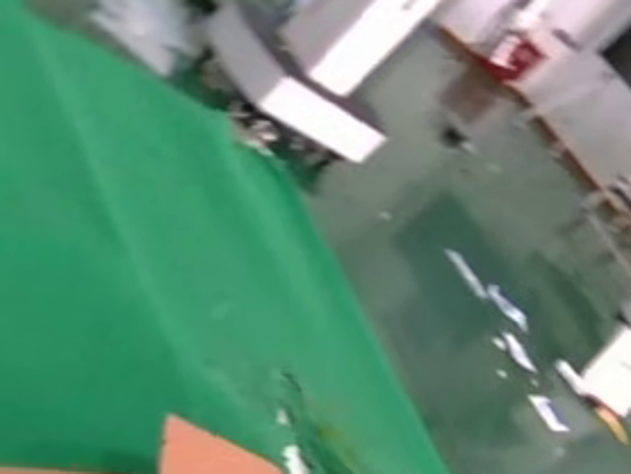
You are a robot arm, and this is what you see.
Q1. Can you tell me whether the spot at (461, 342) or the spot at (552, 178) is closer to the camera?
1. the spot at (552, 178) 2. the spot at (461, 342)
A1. 2. the spot at (461, 342)

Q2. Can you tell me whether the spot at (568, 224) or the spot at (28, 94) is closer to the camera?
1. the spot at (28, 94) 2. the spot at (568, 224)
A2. 1. the spot at (28, 94)

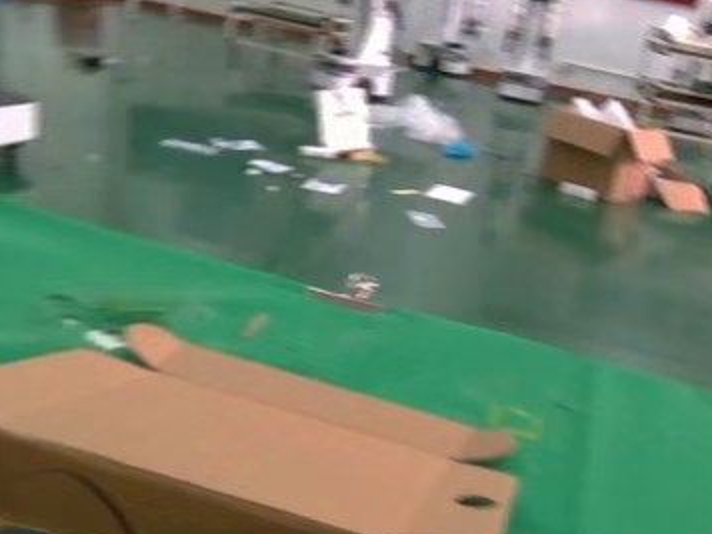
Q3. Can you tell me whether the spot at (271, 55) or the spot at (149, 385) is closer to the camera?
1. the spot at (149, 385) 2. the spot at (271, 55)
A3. 1. the spot at (149, 385)

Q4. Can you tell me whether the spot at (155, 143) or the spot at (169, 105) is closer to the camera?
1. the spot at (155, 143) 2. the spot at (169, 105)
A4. 1. the spot at (155, 143)

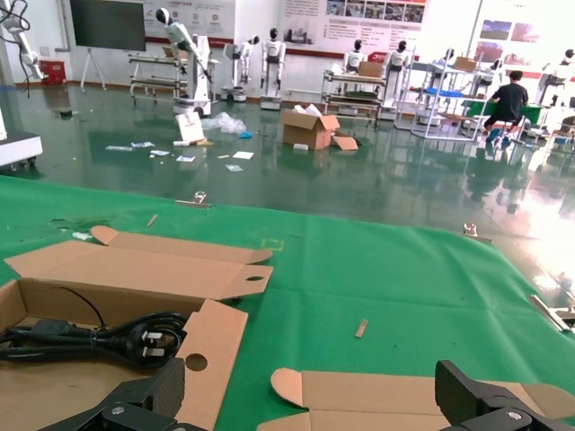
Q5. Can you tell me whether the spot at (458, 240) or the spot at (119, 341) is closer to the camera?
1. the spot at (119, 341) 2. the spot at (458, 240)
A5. 1. the spot at (119, 341)

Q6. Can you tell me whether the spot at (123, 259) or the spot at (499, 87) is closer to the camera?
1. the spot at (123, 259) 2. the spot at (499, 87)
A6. 1. the spot at (123, 259)

